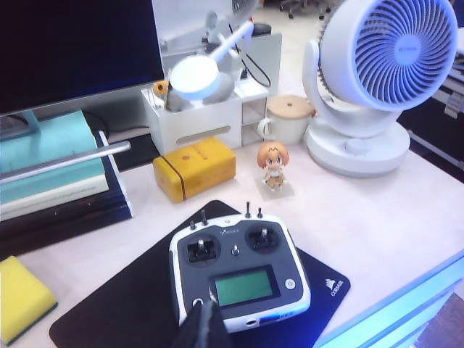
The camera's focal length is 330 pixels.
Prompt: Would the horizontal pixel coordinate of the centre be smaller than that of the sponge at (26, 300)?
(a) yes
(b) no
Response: b

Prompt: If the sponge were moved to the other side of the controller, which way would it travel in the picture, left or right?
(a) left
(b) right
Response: b

